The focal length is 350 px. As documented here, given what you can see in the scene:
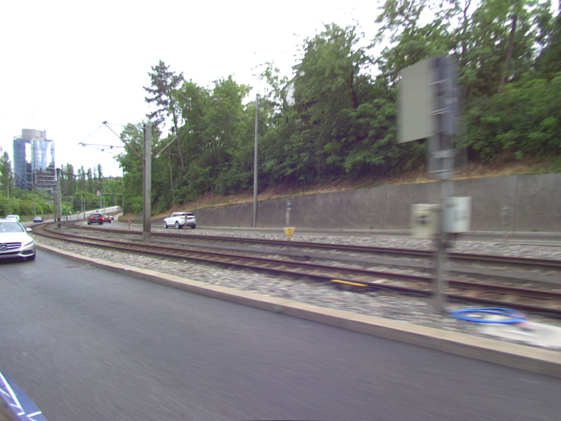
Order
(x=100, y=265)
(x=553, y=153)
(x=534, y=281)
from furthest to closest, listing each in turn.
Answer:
(x=553, y=153) → (x=100, y=265) → (x=534, y=281)

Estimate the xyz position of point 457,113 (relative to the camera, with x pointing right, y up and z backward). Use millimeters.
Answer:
(2468, 1312, -4858)

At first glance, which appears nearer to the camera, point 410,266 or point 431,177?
point 410,266

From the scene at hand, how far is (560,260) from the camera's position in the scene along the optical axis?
9.35 meters

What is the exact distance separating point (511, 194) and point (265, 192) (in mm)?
20774

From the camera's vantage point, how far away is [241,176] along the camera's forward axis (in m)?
35.0

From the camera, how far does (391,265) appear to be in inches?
369

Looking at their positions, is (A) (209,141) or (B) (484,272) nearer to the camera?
(B) (484,272)

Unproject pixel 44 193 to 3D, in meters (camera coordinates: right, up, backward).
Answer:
(-44.46, 3.08, -66.12)

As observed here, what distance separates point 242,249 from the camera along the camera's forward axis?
13510mm

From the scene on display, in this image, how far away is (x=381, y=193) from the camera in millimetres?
23615

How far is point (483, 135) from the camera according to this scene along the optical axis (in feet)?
66.9

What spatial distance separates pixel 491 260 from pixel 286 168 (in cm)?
2636

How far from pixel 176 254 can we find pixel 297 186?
61.1ft

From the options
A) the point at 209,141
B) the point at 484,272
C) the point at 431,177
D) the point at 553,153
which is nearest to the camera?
the point at 484,272

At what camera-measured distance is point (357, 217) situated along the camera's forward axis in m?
24.7

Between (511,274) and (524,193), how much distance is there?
1338 centimetres

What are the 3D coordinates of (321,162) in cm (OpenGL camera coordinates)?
(342, 389, -2898)

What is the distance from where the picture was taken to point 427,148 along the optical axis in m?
24.3

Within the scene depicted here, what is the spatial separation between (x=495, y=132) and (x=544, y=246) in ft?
46.2

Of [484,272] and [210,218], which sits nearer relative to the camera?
[484,272]

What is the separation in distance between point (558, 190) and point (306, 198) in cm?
1589

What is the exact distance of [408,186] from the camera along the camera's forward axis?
22.4 metres
